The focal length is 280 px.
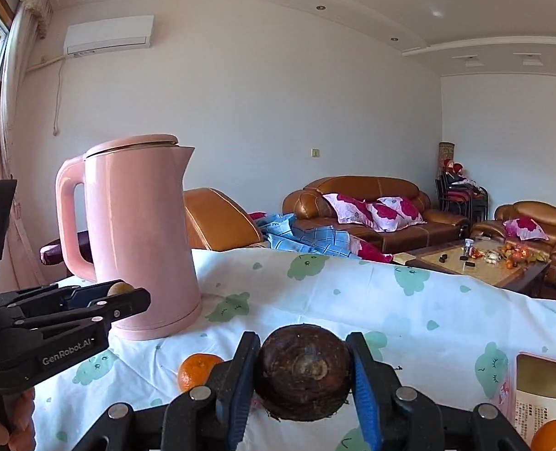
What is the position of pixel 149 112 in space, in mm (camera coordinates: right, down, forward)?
(-1108, -1005, 2109)

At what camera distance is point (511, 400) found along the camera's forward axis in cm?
11.2

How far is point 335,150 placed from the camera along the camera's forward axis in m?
3.031

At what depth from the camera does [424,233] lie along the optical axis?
2.435 metres

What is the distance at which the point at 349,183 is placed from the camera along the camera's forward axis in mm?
2880

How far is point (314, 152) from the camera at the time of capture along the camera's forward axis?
2917mm

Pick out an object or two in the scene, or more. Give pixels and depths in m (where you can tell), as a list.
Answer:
- dark brown fruit (304, 380): 0.086 m
- orange (198, 369): 0.194 m
- box (540, 373)

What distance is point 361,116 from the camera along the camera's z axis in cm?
313.5

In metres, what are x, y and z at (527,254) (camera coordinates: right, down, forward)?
(1.711, 0.122, 1.362)

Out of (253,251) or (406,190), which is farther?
(406,190)

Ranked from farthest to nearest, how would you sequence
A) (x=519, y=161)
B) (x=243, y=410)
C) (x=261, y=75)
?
(x=519, y=161)
(x=261, y=75)
(x=243, y=410)

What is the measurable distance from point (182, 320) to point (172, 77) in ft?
8.130

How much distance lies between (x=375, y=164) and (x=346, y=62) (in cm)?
135.3

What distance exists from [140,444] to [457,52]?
4.421m

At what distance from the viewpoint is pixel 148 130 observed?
2140 millimetres

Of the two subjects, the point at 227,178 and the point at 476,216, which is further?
the point at 476,216

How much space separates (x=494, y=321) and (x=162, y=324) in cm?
37.5

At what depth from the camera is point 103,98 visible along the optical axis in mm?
1884
